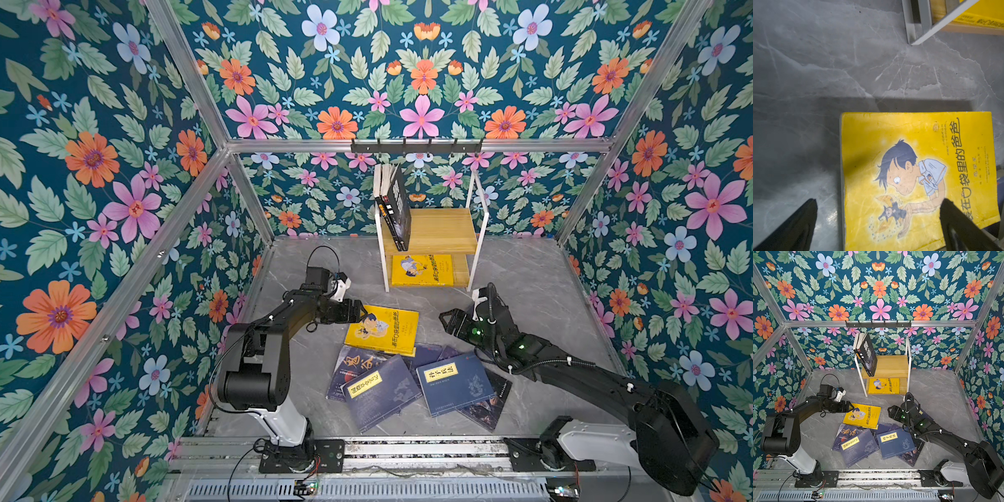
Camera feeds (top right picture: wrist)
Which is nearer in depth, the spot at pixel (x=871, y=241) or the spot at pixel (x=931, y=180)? spot at pixel (x=871, y=241)
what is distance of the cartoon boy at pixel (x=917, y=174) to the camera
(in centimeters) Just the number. 15.1
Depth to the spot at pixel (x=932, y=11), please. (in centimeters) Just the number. 13.0
